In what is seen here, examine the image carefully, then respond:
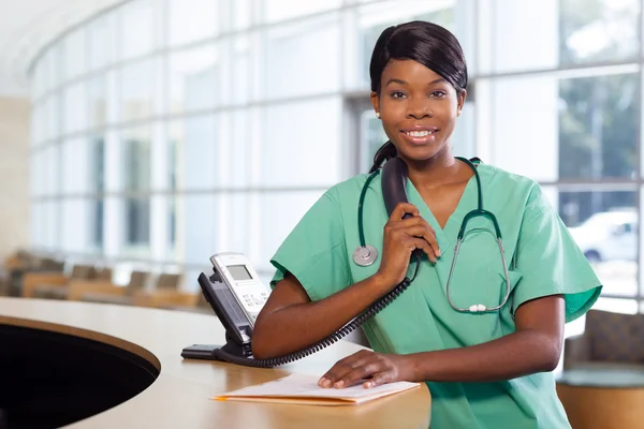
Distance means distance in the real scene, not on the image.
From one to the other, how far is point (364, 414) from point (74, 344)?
57.3 inches

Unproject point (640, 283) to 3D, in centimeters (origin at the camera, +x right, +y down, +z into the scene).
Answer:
(194, 42, 546)

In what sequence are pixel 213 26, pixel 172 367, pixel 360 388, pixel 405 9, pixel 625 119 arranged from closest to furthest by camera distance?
pixel 360 388 → pixel 172 367 → pixel 625 119 → pixel 405 9 → pixel 213 26

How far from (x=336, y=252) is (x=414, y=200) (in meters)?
0.19

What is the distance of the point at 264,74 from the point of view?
809cm

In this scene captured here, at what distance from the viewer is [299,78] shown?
7.73m

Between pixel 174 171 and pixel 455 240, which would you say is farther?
pixel 174 171

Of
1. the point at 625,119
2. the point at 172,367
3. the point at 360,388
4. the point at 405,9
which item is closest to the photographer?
the point at 360,388

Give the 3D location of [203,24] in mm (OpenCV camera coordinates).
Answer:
(-1191, -1913, 8992)

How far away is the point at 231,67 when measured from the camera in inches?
332

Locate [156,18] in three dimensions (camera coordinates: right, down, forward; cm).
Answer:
(-181, -214, 979)

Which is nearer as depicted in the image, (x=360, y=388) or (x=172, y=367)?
(x=360, y=388)

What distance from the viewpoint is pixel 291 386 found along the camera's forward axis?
158 cm

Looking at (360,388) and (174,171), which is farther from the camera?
(174,171)

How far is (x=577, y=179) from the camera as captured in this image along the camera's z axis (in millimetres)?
5727

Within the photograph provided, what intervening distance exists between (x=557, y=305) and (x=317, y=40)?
6.09m

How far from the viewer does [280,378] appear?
1749 millimetres

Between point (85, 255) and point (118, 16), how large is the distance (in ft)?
10.7

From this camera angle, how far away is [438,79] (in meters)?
1.68

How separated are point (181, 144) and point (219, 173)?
973 mm

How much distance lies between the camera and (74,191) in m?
12.6

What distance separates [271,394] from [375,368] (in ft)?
0.62

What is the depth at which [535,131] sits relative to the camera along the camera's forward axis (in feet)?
19.6
